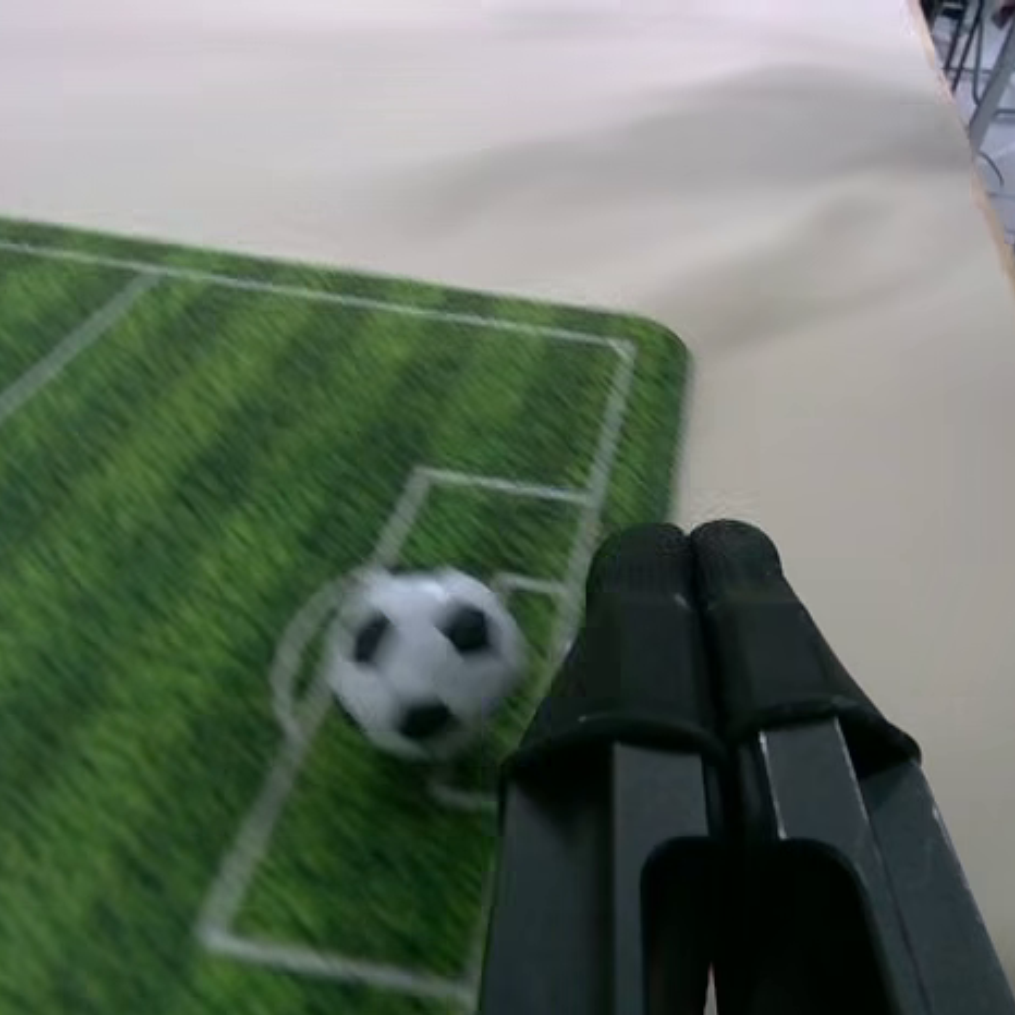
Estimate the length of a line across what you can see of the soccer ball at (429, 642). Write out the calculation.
True size: about 2.5 cm
Edges: (362, 733), (477, 580)
Size in the image = sqrt((477 - 362)^2 + (733 - 580)^2) = 191 px
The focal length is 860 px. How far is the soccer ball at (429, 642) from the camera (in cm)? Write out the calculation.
Distance from the camera = focal length * true size / size in the image = 860 * 2.5 / 191 = 11.3 cm
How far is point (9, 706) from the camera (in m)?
0.113
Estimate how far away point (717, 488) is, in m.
0.156
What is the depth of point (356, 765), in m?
0.110
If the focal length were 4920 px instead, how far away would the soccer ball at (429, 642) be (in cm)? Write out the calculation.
Distance from the camera = focal length * true size / size in the image = 4920 * 2.5 / 191 = 64.4 cm
